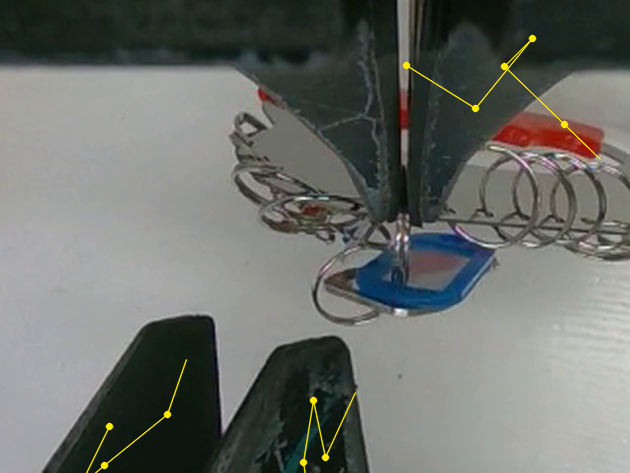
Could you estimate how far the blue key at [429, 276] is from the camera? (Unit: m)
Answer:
Approximately 0.148 m.
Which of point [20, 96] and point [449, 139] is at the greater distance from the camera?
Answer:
I'd go with point [20, 96].
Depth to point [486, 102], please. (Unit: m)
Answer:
Maybe 0.087 m.
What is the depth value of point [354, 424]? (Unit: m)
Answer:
Around 0.122 m.
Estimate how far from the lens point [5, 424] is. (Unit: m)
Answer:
It's 0.408 m away.
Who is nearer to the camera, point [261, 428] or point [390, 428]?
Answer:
Point [261, 428], it seems.
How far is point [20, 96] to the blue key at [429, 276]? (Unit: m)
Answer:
Roughly 0.272 m.
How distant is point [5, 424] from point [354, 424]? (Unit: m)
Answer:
About 0.338 m.
